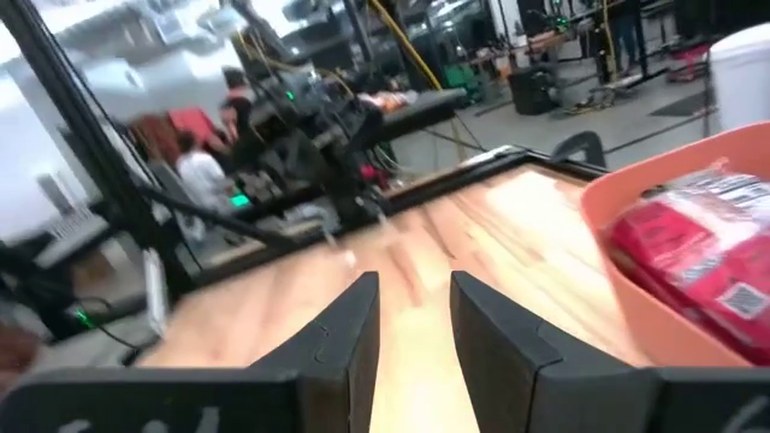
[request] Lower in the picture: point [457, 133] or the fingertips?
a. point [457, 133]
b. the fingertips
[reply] b.
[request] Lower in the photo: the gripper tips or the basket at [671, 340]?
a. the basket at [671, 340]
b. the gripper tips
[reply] a.
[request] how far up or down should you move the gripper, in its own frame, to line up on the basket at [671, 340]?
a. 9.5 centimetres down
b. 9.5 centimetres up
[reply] a.
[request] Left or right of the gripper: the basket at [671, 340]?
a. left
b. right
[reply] b.
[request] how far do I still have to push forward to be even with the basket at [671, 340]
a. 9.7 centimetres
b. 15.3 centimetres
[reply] a.
